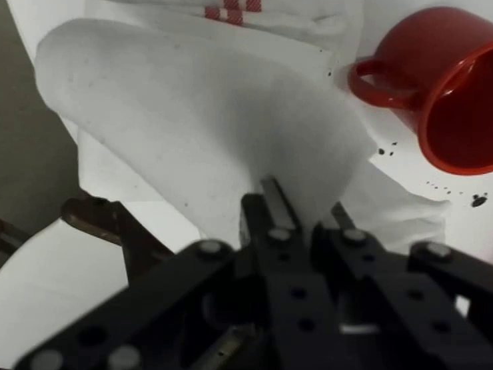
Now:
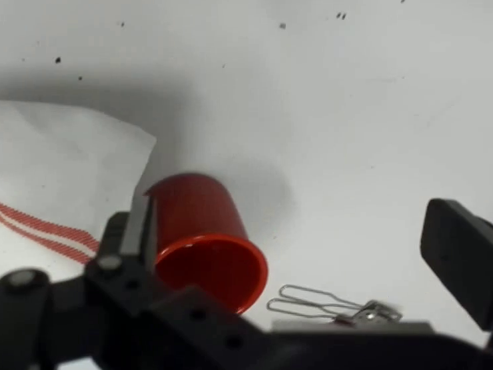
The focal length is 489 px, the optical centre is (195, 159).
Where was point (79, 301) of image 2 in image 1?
on the gripper
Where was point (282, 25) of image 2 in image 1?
out of view
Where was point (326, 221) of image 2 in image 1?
out of view
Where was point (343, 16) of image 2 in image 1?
out of view
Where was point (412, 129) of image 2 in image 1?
out of view
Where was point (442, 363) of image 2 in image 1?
on the gripper
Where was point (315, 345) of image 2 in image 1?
on the gripper
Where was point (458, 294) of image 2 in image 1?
on the gripper
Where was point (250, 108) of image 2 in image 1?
out of view
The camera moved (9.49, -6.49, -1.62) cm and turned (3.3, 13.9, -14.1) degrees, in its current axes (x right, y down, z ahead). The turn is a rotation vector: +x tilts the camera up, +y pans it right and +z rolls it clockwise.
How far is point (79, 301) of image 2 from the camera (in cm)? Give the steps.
Same point in image 1: it moves with the camera, so can't triangulate
Depth ≈ 11.1 cm
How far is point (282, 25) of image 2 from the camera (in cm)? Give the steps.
Same point in image 1: out of view, so can't triangulate
Depth ≈ 33.1 cm
